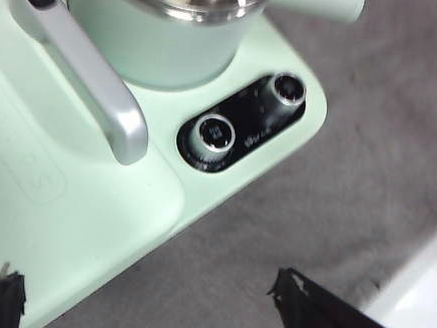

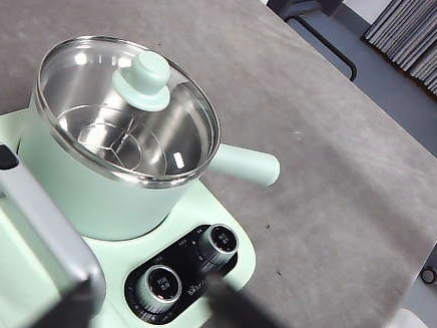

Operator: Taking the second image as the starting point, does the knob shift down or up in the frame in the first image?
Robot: up
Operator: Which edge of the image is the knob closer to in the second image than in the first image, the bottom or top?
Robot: bottom
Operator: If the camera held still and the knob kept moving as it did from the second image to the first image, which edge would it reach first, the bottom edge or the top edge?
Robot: the top edge
